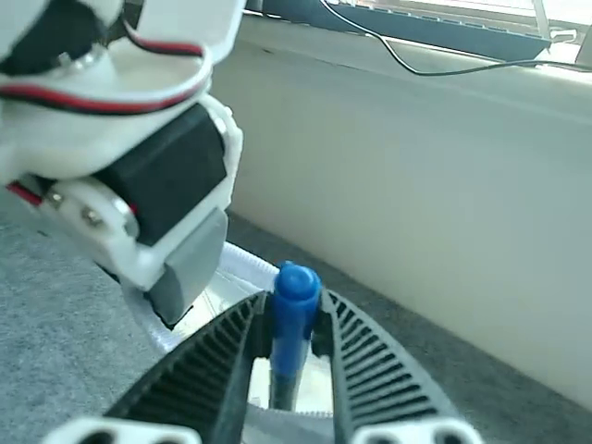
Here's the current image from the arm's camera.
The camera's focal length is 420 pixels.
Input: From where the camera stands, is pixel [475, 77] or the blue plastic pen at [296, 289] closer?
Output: The blue plastic pen at [296, 289].
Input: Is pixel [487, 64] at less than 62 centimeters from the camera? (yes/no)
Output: Yes.
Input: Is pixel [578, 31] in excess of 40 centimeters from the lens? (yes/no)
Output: Yes.
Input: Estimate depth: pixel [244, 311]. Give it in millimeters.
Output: ~118 millimeters.
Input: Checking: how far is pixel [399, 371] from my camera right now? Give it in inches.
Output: ~3.6 inches.
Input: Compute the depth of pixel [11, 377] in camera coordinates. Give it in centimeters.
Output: ~31.7 centimeters.
